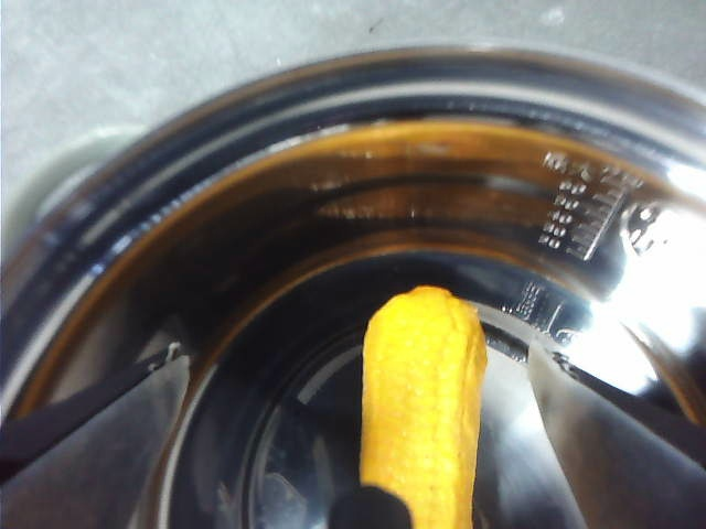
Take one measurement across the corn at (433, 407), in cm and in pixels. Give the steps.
Physical size: about 3.7 cm
Edges: (363, 405), (478, 409)
Apparent size = sqrt((478 - 363)^2 + (409 - 405)^2) = 115 px
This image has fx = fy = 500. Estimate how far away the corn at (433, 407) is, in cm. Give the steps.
Depth = focal length * physical size / apparent size = 500 * 3.7 / 115 = 16.1 cm
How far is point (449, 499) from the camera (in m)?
0.14
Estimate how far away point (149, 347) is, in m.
0.16
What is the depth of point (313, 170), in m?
0.16
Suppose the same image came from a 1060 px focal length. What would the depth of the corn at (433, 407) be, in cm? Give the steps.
Depth = focal length * physical size / apparent size = 1060 * 3.7 / 115 = 34.1 cm
